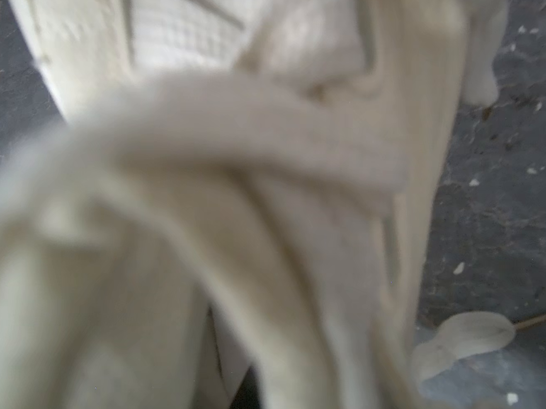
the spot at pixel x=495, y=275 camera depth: 5.4in
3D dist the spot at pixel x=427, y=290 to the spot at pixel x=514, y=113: 4.1in
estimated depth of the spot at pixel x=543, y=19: 5.5in
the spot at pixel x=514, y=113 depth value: 5.5in
